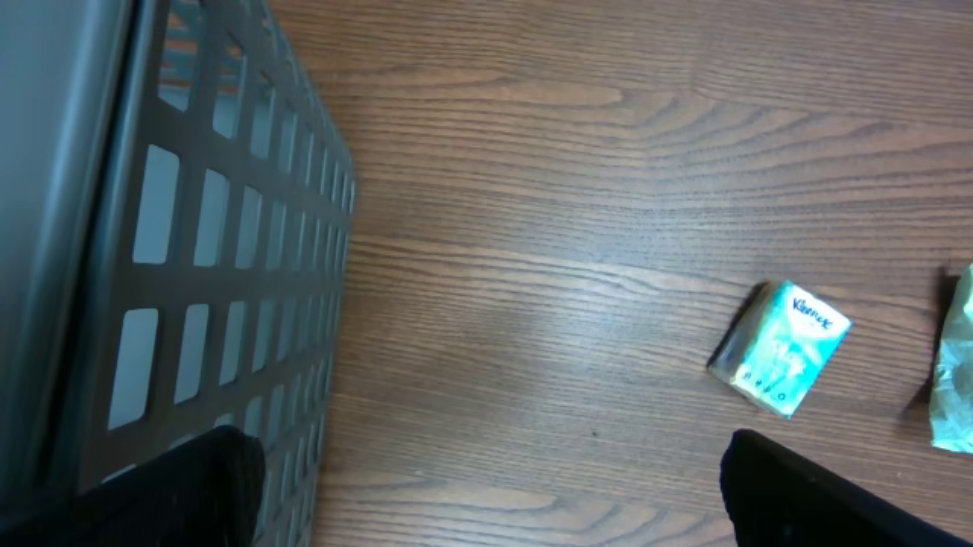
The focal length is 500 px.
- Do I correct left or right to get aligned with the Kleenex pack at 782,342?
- Right
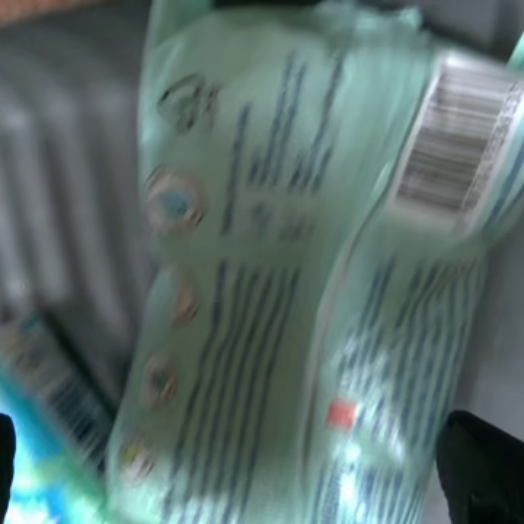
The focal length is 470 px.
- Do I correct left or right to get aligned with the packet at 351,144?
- Right
